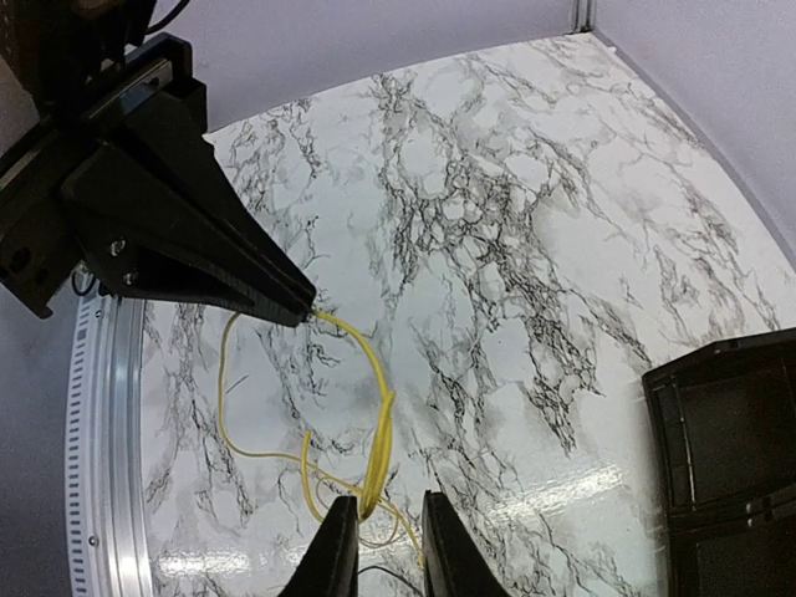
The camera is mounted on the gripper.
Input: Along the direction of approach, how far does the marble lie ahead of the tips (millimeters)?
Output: 312
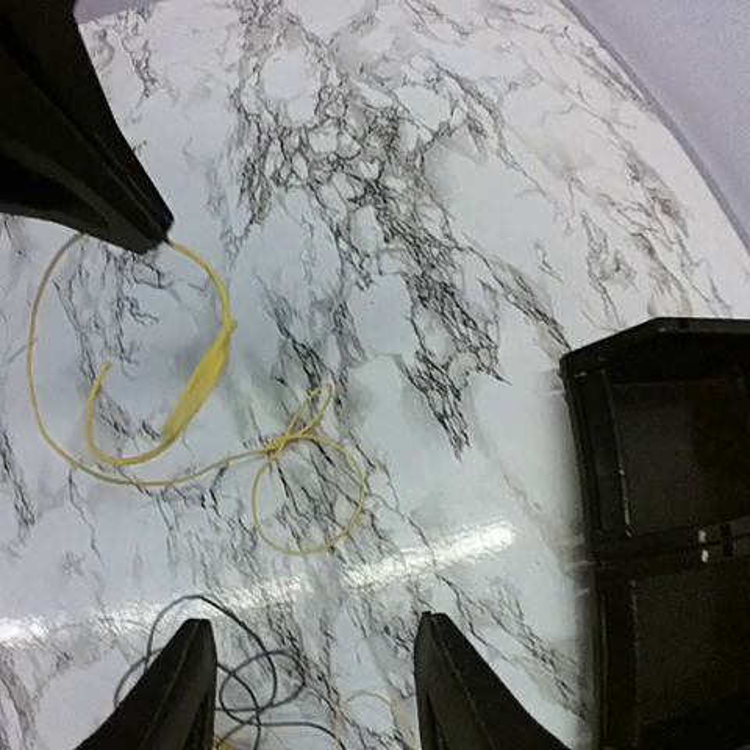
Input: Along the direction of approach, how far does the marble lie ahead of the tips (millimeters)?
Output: 328
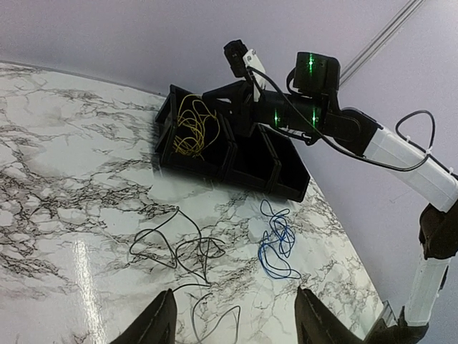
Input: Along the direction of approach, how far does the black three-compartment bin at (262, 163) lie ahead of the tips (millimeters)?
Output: 433
